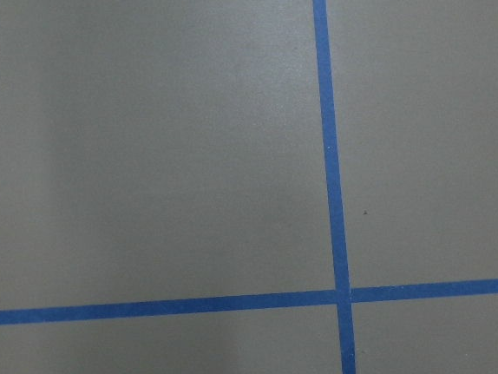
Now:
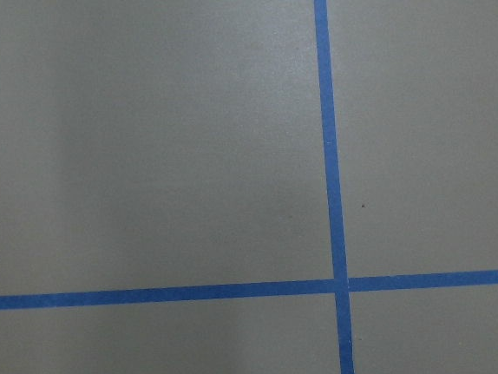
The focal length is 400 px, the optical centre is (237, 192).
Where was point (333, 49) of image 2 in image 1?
[333, 48]
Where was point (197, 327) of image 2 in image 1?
[193, 341]
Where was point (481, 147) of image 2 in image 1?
[487, 151]
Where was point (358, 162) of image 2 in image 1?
[360, 167]
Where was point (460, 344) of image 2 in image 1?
[466, 355]
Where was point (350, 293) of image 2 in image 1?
[353, 304]
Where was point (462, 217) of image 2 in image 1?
[468, 224]
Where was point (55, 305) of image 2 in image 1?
[44, 320]
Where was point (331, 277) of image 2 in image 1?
[333, 287]
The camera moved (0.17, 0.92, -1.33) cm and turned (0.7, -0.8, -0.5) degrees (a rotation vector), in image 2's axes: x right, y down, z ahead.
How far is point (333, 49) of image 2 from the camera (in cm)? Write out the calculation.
In image 1: (333, 48)
Lens distortion: small
With the camera's turn undone = (333, 48) rotated by (-0.7, 0.8, 0.5) degrees = (340, 54)
Disparity in x = 340 - 333 = 7 px, too small to triangulate
Estimated depth ≈ 31.7 cm
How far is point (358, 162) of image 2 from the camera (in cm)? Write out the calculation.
In image 1: (360, 167)
Lens distortion: small
With the camera's turn undone = (360, 167) rotated by (-0.7, 0.8, 0.5) degrees = (366, 173)
Disparity in y = 173 - 162 = 11 px
Pixels from centre = 173 - 192 = -19 px
Depth = (focal length · move down - pixels from centre · move ahead) / disparity = (400 · 0.92 - (-19) · (-1.33)) / 11 = (368 - 25.27) / 11 = 342.73 / 11 = 31.2 cm
